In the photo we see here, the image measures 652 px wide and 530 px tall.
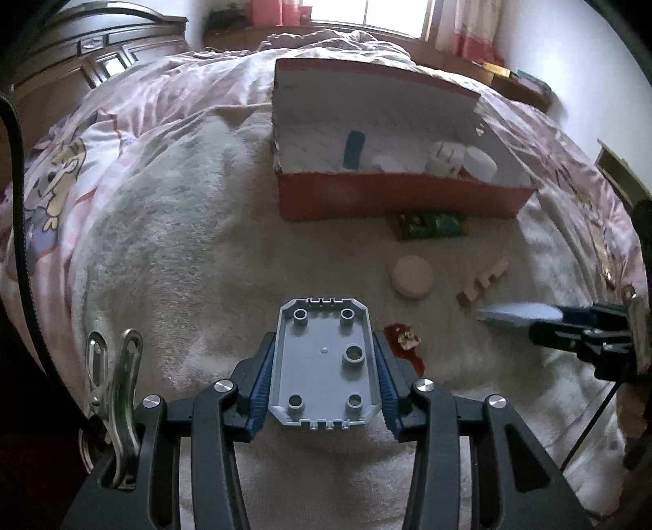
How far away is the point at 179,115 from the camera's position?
0.33 meters

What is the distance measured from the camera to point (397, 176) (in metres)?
0.16

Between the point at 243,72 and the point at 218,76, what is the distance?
76 mm

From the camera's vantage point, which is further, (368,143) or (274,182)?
(368,143)

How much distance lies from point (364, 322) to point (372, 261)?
7.2cm

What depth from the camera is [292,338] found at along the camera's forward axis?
0.12 metres

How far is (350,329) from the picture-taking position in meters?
0.12

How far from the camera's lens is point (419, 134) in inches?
11.32

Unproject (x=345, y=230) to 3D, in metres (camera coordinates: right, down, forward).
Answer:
(0.015, -0.034, 0.194)

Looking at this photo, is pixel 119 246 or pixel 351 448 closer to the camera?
pixel 351 448

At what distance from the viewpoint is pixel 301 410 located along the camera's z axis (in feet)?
0.29

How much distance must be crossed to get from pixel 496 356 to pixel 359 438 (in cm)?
12.2

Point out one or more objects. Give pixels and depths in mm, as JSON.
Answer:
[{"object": "notched wooden block", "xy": [483, 281], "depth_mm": 172}, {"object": "white jar", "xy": [481, 163], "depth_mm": 203}, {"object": "grey studded toy plate", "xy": [321, 375], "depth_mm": 101}, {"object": "cream round disc", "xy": [412, 276], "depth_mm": 168}, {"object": "red cardboard box", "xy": [391, 196], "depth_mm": 182}, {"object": "small red figure toy", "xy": [404, 343], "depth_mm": 141}]

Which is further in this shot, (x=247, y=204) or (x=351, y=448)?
(x=247, y=204)

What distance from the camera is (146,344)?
0.13 meters

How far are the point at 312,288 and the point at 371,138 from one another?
20.7 centimetres

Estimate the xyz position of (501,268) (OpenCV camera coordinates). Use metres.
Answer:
(0.154, -0.005, 0.183)

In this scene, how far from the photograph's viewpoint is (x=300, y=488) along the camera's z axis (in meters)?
0.09
